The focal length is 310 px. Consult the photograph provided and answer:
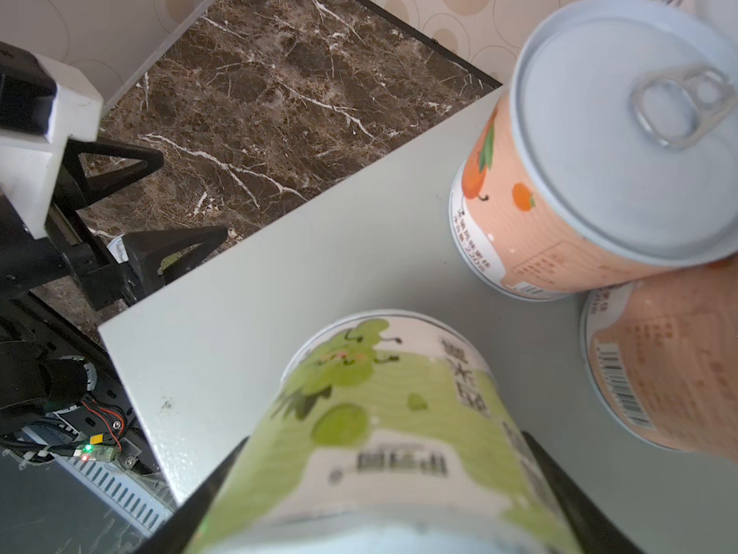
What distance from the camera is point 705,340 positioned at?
78 millimetres

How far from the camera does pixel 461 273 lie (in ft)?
0.435

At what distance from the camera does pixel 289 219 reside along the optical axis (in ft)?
0.453

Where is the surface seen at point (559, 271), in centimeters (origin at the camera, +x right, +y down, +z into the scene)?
(5.8, -0.2, 9.1)

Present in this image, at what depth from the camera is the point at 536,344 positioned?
12.7 cm

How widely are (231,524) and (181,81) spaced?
2.267ft

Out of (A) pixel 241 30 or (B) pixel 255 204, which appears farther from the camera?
(A) pixel 241 30

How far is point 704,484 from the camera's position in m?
0.115

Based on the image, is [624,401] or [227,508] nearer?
[227,508]

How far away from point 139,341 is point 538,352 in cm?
16.2

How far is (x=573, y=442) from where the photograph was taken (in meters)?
0.120

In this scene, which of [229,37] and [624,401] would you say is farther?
[229,37]

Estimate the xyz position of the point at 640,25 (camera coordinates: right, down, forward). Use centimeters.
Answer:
(7.9, -6.8, 8.4)

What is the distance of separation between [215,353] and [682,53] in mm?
180

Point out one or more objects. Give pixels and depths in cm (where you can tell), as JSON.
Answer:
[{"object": "counter", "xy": [241, 307], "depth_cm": 13.1}, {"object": "green can", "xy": [376, 383]}]

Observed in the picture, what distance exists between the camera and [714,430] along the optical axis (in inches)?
3.18

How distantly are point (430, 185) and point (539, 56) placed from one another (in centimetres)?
6.4

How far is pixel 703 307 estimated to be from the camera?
79 mm
